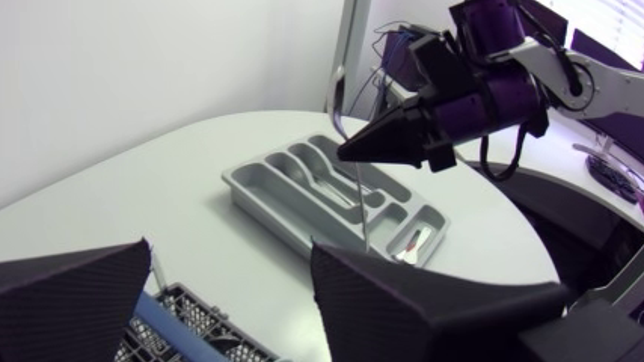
> From the camera's point of view, is the spot at (420, 227) or the spot at (279, 50) farther away?
The spot at (279, 50)
> Distance from camera to the spot at (507, 207): does it exceed 50in? Yes or no?
No
> If you measured from the camera, would the spot at (178, 343) or the spot at (68, 214) be closer?
The spot at (178, 343)
> how far apart the spot at (507, 207) and the spot at (68, 214)
38.4in
> Is the spot at (112, 281) at less than 5.5in from the camera? Yes or no?
Yes
